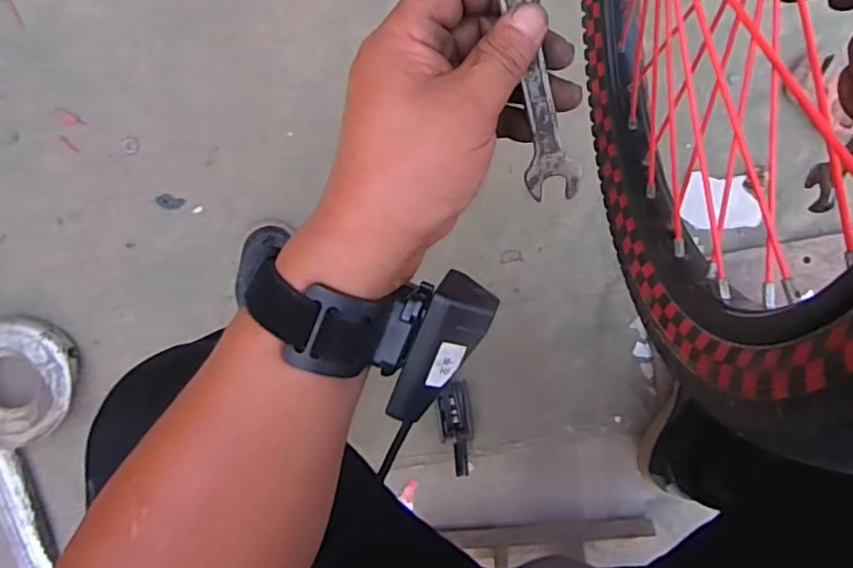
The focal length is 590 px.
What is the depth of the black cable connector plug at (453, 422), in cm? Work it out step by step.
Endpoints: (451, 381), (463, 476)
Actual span ≈ 12.8 cm
Apparent span = √((463 − 451)² + (476 − 381)²) = 96 px
Distance from the camera = focal length × actual span ÷ apparent span = 590 × 12.8 ÷ 96 = 78.7 cm
